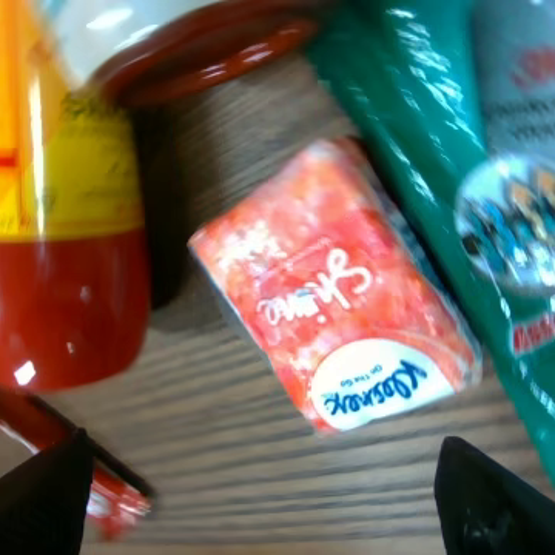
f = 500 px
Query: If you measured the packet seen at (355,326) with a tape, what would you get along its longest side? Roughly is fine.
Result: Tip to tip, the packet seen at (355,326) measures about 7 cm.
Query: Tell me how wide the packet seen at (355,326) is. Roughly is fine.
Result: Side to side, the width of the packet seen at (355,326) is about 5 cm.
